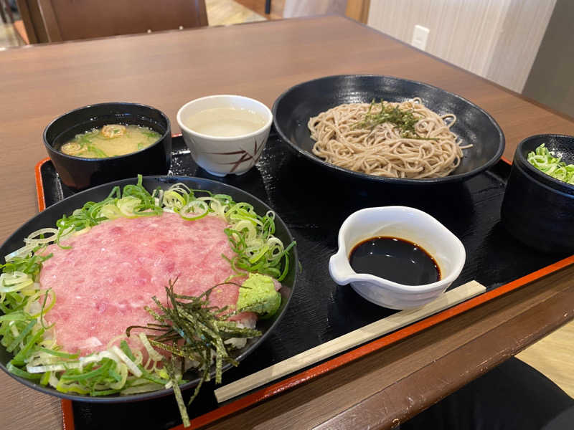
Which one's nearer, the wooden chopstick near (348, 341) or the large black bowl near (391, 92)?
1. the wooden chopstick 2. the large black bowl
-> 1. the wooden chopstick
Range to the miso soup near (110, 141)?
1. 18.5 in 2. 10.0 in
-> 1. 18.5 in
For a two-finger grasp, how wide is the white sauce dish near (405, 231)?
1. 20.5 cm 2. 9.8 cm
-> 2. 9.8 cm
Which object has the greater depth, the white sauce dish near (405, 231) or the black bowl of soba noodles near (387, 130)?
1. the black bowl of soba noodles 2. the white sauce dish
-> 1. the black bowl of soba noodles
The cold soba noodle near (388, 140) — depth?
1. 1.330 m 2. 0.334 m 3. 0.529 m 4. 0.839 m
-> 3. 0.529 m
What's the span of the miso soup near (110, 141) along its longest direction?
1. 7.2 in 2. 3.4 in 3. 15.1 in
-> 2. 3.4 in
